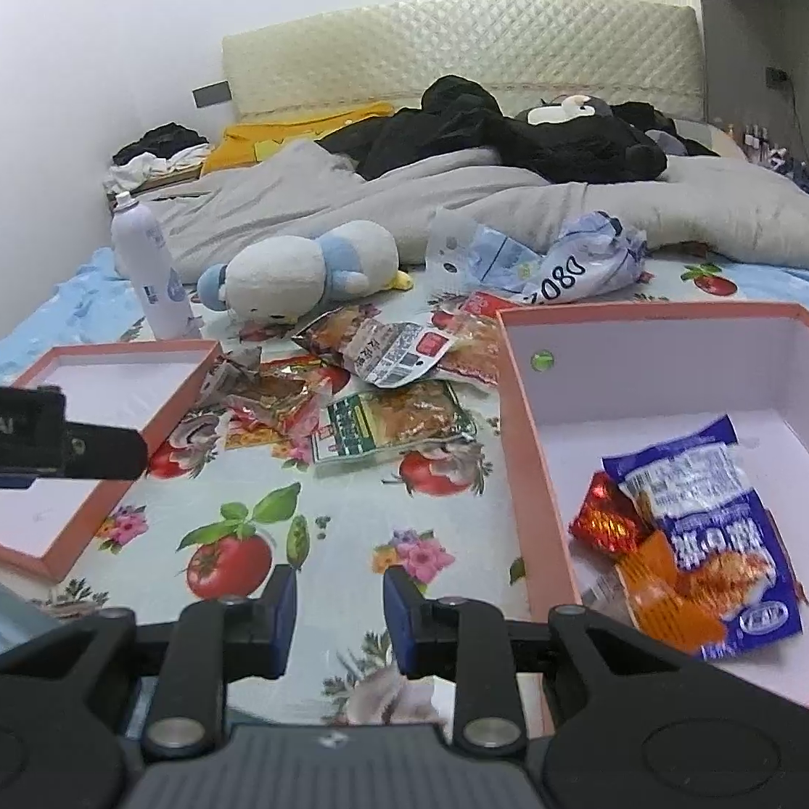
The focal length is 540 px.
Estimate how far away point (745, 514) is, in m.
0.28
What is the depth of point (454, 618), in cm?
9.4
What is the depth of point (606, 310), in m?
0.39
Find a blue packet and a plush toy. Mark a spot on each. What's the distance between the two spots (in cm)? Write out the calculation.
Blue packet: at (688, 486), depth ≈ 31.9 cm
Plush toy: at (281, 276), depth ≈ 62.6 cm
Difference across the image ≈ 39.2 cm
Depth difference = 62.6 - 31.9 = 30.7 cm
Straight-line distance = √(difference across the image² + depth difference²) = √(39.2² + 30.7²) = 49.8 cm
